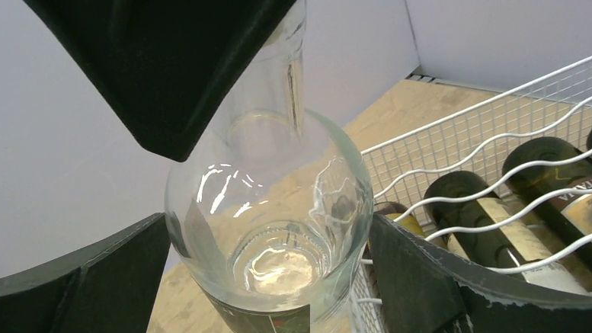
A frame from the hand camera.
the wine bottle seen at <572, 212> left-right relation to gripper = right
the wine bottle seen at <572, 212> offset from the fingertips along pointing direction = 0.081m
